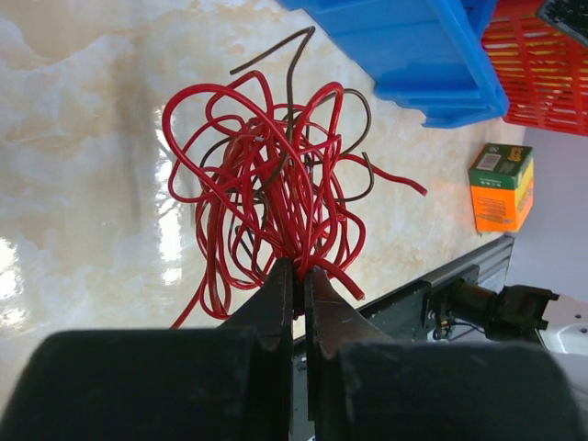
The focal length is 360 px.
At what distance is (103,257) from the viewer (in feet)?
0.687

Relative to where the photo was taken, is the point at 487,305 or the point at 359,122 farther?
the point at 487,305

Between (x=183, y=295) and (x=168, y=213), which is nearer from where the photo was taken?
(x=168, y=213)

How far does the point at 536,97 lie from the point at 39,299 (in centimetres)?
58.6

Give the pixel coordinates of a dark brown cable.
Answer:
(290, 84)

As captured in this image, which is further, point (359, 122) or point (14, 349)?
point (359, 122)

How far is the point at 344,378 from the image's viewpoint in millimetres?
32

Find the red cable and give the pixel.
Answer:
(265, 174)

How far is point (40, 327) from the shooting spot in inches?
7.68

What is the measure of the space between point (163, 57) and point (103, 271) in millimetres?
130

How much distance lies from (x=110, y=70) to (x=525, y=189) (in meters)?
0.577

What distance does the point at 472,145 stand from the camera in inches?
21.17

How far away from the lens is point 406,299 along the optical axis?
0.495 m

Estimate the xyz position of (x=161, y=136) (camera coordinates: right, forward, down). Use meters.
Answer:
(-0.083, 0.216, -0.051)

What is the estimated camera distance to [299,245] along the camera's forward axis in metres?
0.137

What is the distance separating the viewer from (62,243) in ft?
0.633

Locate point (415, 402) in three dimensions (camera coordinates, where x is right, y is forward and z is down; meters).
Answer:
(0.010, 0.030, 0.015)

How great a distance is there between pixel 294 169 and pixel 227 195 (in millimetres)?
30

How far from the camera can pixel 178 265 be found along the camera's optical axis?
24.5 centimetres
